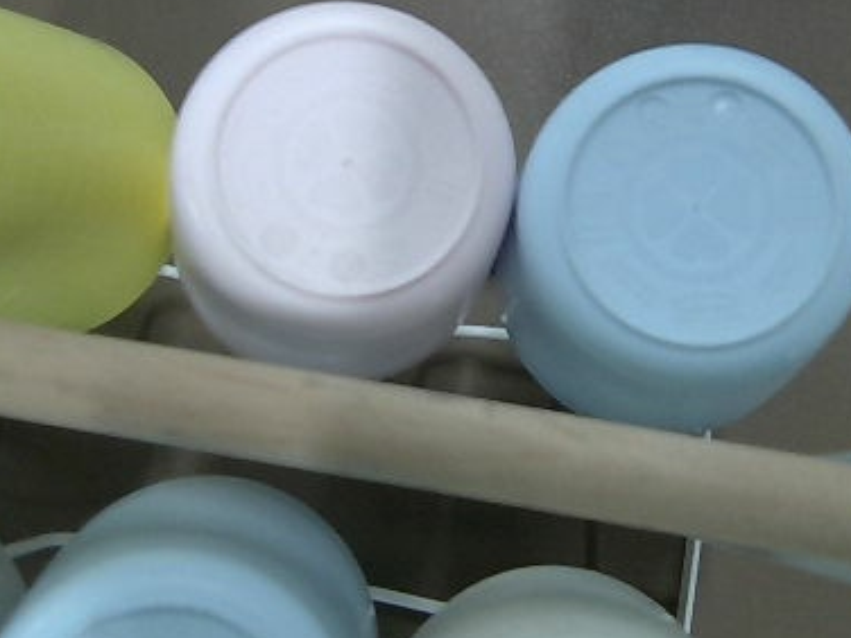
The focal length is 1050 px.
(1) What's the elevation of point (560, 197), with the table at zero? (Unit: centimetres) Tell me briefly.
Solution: Measured up from the table, point (560, 197) is at 16 cm.
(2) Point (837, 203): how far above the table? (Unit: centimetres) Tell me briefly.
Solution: Relative to the table, the height of point (837, 203) is 16 cm.
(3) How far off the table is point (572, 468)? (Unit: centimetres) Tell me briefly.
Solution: Relative to the table, the height of point (572, 468) is 18 cm.
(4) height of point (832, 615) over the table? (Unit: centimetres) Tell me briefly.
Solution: Relative to the table, the height of point (832, 615) is 0 cm.
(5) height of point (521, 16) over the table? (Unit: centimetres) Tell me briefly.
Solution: Measured up from the table, point (521, 16) is at 0 cm.
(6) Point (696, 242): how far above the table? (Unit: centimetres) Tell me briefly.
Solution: Relative to the table, the height of point (696, 242) is 16 cm.
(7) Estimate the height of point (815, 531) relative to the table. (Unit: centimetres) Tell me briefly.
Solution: Measured up from the table, point (815, 531) is at 17 cm.
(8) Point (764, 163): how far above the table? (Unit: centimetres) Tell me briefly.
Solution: Relative to the table, the height of point (764, 163) is 16 cm.
